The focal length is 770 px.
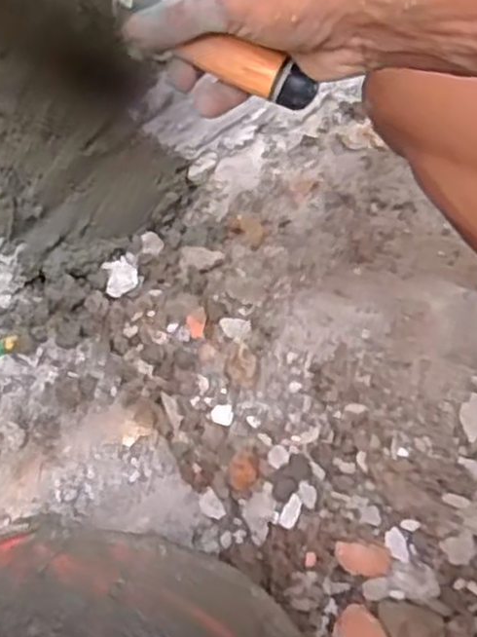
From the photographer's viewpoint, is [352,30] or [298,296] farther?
[298,296]

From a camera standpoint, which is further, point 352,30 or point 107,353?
point 107,353

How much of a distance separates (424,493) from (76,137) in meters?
0.429

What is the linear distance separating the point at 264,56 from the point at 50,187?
0.340m

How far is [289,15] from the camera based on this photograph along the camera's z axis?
0.350m

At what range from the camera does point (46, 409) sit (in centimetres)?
70.8

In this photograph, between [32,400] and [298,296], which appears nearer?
[32,400]

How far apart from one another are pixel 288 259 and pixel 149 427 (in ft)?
0.746

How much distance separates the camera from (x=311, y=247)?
81.4cm

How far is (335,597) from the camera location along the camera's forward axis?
2.182 ft

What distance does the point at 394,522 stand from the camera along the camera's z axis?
2.266ft

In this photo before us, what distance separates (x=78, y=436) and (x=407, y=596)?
304 mm

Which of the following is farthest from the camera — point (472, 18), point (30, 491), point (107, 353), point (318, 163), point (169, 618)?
point (318, 163)

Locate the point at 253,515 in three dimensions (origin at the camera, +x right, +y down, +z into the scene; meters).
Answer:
(0.012, 0.166, 0.687)

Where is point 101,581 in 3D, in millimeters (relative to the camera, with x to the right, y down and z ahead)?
(-100, 189, 590)

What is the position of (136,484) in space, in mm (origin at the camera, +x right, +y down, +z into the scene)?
(-88, 140, 685)

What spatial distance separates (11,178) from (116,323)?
18.8 cm

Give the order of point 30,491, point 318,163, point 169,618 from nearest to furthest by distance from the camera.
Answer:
point 169,618 < point 30,491 < point 318,163

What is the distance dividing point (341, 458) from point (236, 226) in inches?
10.04

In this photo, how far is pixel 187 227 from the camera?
0.824 metres

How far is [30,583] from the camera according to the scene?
0.571 metres

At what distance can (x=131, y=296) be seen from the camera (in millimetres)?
783

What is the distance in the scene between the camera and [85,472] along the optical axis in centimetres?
68.4
